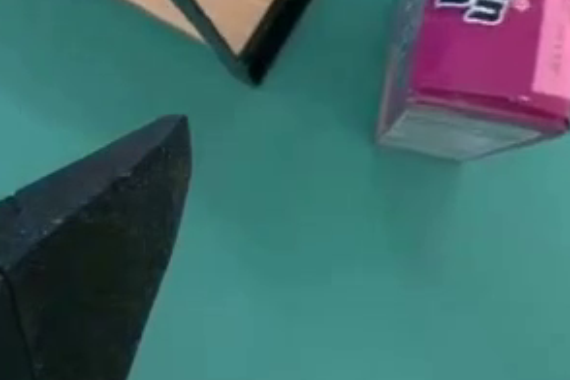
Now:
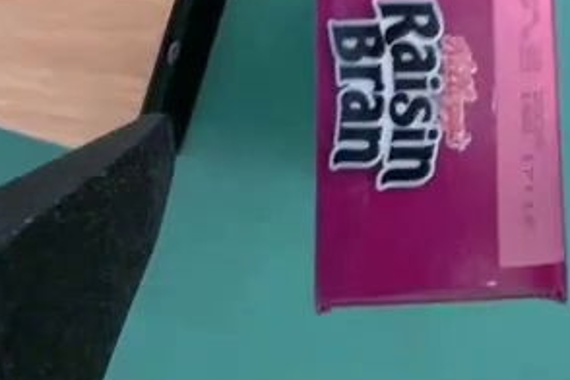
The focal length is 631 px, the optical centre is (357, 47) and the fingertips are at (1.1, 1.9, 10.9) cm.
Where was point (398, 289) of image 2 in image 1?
[466, 86]
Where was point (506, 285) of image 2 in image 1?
[533, 103]
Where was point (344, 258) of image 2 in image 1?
[435, 60]
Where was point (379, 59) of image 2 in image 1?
out of view
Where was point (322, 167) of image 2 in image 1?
[430, 5]
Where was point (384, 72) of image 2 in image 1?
out of view
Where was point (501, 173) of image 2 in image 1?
[543, 31]
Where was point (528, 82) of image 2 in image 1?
out of view
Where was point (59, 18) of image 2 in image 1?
out of view
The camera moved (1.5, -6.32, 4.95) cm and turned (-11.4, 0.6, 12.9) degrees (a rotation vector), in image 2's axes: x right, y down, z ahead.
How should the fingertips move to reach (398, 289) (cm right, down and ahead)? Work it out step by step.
Match in image 1: (466, 86)
Lens distortion: small
Corrected for the turn = (466, 86) rotated by (11.4, -0.6, -12.9) degrees = (452, -64)
Disparity in y = -64 − 289 = -353 px
Pixels from centre = -64 − 47 = -111 px
Depth = (focal length × move down − pixels from centre × move ahead) ÷ disparity = (631 × (-6.32) − (-111) × 4.95) ÷ (-353) = (-3987.92 − (-549.45)) ÷ (-353) = -3438.47 ÷ (-353) = 9.7 cm
Right of the camera = (x − centre x) × depth ÷ focal length = (398 − 357) × 9.7 ÷ 631 = 0.6 cm
Down from the camera = (y − centre y) × depth ÷ focal length = (289 − 47) × 9.7 ÷ 631 = 3.7 cm
From the fingertips = (right, down, depth) − fingertips = (0.6, 3.7, 9.7) − (1.1, 1.9, 10.9) = (-0.5, 1.8, -1.2) cm
Is that point where the fingertips would close? maybe
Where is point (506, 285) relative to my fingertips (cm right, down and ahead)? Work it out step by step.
Match in image 1: (533, 103)
Lens distortion: small
Corrected for the turn = (533, 103) rotated by (11.4, -0.6, -12.9) degrees = (521, -62)
Disparity in y = -62 − 285 = -347 px
Pixels from centre = -62 − 47 = -109 px
Depth = (focal length × move down − pixels from centre × move ahead) ÷ disparity = (631 × (-6.32) − (-109) × 4.95) ÷ (-347) = (-3987.92 − (-539.55)) ÷ (-347) = -3448.37 ÷ (-347) = 9.9 cm
Right of the camera = (x − centre x) × depth ÷ focal length = (506 − 357) × 9.9 ÷ 631 = 2.3 cm
Down from the camera = (y − centre y) × depth ÷ focal length = (285 − 47) × 9.9 ÷ 631 = 3.7 cm
From the fingertips = (right, down, depth) − fingertips = (2.3, 3.7, 9.9) − (1.1, 1.9, 10.9) = (1.2, 1.8, -1.0) cm
Is that point where the fingertips would close? maybe
